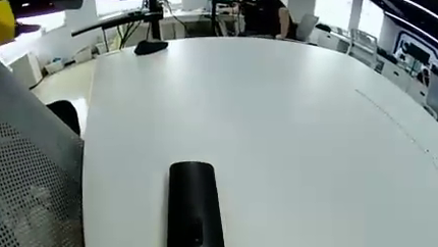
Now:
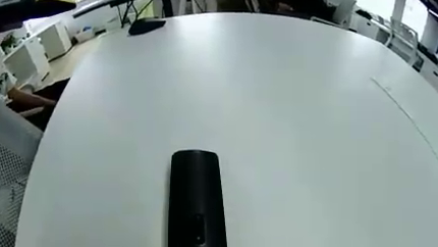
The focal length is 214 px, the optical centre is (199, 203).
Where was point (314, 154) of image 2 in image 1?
[343, 148]
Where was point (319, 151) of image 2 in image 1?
[345, 145]
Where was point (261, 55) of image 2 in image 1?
[271, 75]
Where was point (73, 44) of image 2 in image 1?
[44, 75]
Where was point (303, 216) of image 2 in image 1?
[354, 188]
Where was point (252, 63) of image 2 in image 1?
[268, 82]
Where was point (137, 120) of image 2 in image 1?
[199, 124]
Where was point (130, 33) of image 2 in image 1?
[136, 53]
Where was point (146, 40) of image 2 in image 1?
[157, 59]
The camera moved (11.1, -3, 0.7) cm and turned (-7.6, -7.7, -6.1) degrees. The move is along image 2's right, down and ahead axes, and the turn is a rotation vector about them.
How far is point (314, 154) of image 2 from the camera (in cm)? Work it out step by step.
Same point in image 1: (343, 148)
Lens distortion: too large to triangulate
Estimated depth ≈ 17.9 cm
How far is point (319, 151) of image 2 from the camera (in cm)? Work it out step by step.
Same point in image 1: (345, 145)
Lens distortion: too large to triangulate
Estimated depth ≈ 18.0 cm
